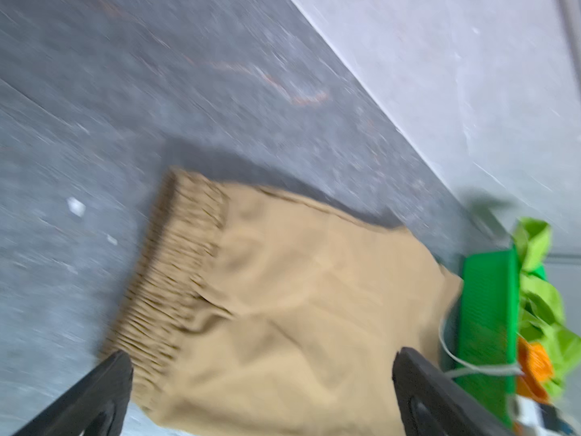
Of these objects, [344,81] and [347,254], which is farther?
[344,81]

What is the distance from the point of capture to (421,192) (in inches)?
21.30

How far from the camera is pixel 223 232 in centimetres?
22.9

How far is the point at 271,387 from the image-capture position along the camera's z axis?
0.263 metres

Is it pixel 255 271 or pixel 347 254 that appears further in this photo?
pixel 347 254

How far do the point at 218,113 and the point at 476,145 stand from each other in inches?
18.91

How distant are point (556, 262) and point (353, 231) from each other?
2.513 feet

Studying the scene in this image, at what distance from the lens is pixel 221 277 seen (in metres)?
0.228

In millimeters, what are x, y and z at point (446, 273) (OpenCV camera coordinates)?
(262, 88, 490)

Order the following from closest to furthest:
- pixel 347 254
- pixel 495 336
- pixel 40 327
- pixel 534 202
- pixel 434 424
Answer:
pixel 434 424
pixel 40 327
pixel 347 254
pixel 495 336
pixel 534 202

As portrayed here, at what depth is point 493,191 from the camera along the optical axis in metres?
0.629

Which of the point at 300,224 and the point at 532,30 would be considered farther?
the point at 532,30

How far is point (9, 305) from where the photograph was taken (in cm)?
16.1

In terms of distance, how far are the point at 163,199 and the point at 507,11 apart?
0.426 m

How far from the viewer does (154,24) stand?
0.762 feet

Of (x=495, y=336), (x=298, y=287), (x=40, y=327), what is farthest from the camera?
(x=495, y=336)

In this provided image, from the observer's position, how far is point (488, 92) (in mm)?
427

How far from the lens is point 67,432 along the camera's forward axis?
6.1 centimetres

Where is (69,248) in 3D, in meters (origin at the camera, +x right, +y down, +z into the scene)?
(-0.163, 0.021, 0.184)

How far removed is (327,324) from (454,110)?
387 mm

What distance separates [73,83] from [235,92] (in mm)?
145

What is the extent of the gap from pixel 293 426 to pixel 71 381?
20.9 centimetres

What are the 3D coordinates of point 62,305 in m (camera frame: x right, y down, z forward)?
(-0.165, 0.059, 0.179)
